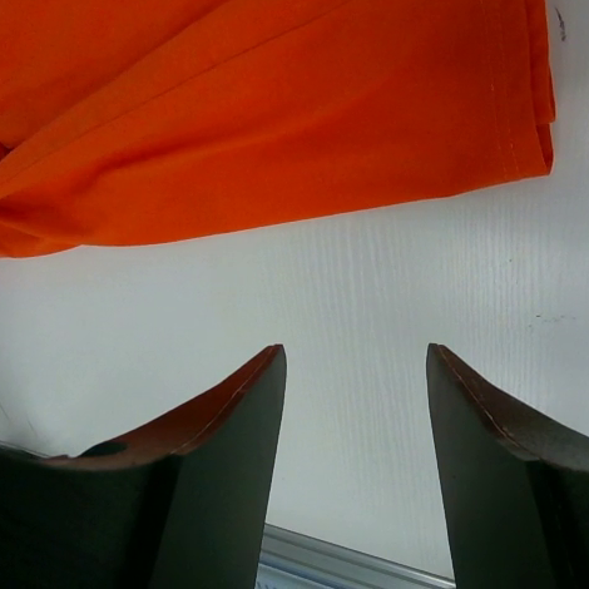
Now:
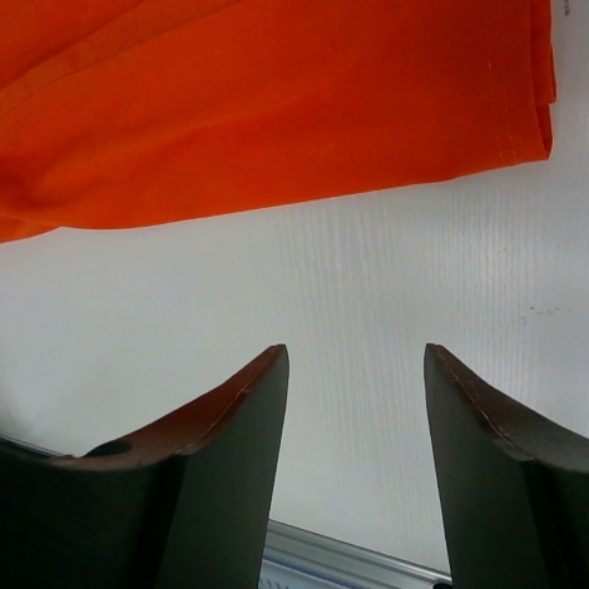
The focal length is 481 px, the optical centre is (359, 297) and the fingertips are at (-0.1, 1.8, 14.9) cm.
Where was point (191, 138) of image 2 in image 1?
[210, 161]
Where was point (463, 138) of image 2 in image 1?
[468, 156]
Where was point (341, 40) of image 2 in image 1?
[354, 71]
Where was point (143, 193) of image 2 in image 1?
[162, 212]
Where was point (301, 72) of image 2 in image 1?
[317, 100]
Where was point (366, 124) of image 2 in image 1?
[378, 145]
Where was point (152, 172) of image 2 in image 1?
[171, 192]
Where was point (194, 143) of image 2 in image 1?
[213, 165]
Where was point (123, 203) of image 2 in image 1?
[142, 221]
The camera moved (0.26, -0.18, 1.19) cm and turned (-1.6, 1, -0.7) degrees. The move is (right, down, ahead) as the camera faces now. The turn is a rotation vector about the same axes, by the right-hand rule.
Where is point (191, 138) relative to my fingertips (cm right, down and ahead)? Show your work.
In image 1: (210, 161)
Lens distortion: small, but the parallax is too slight for a reliable depth
Depth ≈ 26.5 cm
Right of the camera = (x - centre x) × depth / focal length = (191 - 359) × 26.5 / 481 = -9.3 cm
Down from the camera = (y - centre y) × depth / focal length = (138 - 297) × 26.5 / 481 = -8.8 cm
From the fingertips = (right, down, depth) - fingertips = (-9.3, -8.8, 26.5) - (-0.1, 1.8, 14.9) = (-9.2, -10.6, 11.6) cm
Would the fingertips close on that exact spot? no
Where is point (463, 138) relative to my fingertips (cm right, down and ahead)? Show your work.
In image 1: (468, 156)
Lens distortion: small
Corrected for the turn = (468, 156) rotated by (1.6, -1, 0.7) degrees = (462, 143)
Disparity in y = 143 - 138 = 5 px, too small to triangulate
Depth ≈ 22.3 cm
Right of the camera = (x - centre x) × depth / focal length = (463 - 359) × 22.3 / 481 = 4.8 cm
Down from the camera = (y - centre y) × depth / focal length = (138 - 297) × 22.3 / 481 = -7.4 cm
From the fingertips = (right, down, depth) - fingertips = (4.8, -7.4, 22.3) - (-0.1, 1.8, 14.9) = (4.9, -9.2, 7.4) cm
Would the fingertips close on that exact spot? no
